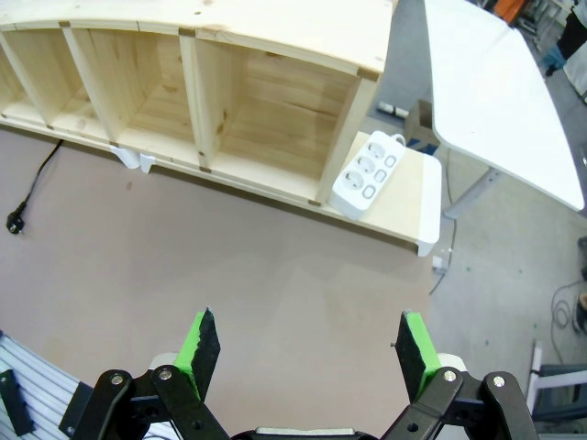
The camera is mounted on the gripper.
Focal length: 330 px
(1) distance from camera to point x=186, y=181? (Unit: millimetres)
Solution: 592 mm
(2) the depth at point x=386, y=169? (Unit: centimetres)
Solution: 55.9 cm
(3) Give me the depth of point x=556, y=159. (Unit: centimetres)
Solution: 82.5 cm
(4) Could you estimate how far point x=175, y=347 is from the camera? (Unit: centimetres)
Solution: 47.4 cm
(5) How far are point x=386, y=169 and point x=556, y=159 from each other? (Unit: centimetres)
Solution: 75.3 cm
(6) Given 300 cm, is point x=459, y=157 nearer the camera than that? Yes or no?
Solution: Yes
